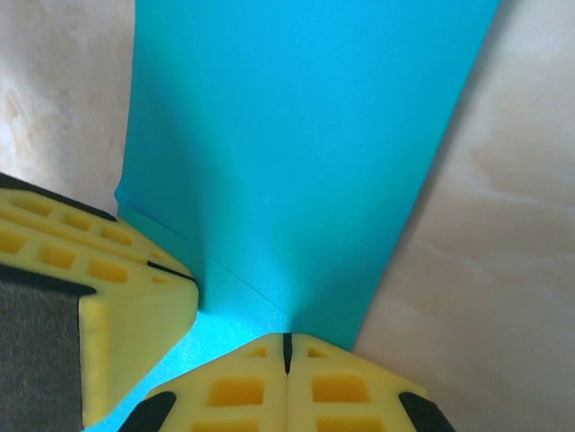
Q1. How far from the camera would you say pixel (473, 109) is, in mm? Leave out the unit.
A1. 63

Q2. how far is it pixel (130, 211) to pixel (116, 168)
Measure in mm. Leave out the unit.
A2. 17

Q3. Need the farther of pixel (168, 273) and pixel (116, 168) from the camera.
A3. pixel (116, 168)

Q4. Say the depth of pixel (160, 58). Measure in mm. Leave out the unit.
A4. 105

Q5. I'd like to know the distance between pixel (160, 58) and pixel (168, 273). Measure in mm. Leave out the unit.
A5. 64

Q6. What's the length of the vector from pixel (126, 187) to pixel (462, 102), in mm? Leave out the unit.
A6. 111

